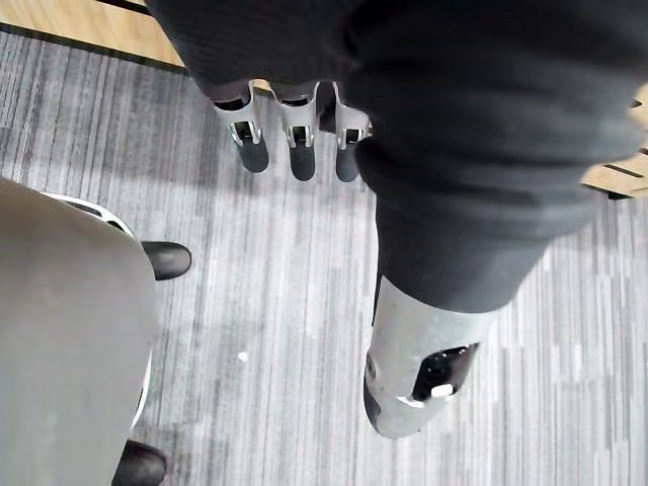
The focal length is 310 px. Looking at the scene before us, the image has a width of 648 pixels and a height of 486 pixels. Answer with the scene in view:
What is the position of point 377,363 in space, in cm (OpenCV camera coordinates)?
(1.5, 3.8, 10.5)

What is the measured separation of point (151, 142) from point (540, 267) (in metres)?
1.003

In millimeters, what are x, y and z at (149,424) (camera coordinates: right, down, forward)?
(-323, 302, 540)

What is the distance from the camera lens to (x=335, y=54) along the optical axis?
6.4 cm

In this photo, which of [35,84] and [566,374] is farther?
[566,374]

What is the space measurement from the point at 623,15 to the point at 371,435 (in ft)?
2.537

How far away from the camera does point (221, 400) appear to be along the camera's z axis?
58.1cm

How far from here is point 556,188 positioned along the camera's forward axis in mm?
62

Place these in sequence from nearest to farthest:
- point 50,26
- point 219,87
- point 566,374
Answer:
point 219,87 < point 50,26 < point 566,374

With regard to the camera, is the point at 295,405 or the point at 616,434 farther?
the point at 616,434

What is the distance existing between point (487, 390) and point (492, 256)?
0.884 metres

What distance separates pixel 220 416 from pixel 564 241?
3.323 ft

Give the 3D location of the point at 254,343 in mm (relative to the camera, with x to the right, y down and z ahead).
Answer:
(-154, 179, 604)

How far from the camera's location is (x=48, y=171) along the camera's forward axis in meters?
0.510

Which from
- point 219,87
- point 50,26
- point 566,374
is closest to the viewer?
point 219,87

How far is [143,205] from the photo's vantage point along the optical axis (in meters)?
0.550

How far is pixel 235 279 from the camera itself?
596 millimetres

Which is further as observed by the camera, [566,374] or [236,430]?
[566,374]

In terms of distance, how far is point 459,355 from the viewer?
3.54 inches

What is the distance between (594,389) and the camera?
0.910 meters

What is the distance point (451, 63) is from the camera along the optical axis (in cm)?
5.1

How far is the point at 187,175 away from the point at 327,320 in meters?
0.398

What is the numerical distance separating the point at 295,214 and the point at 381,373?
1.837ft
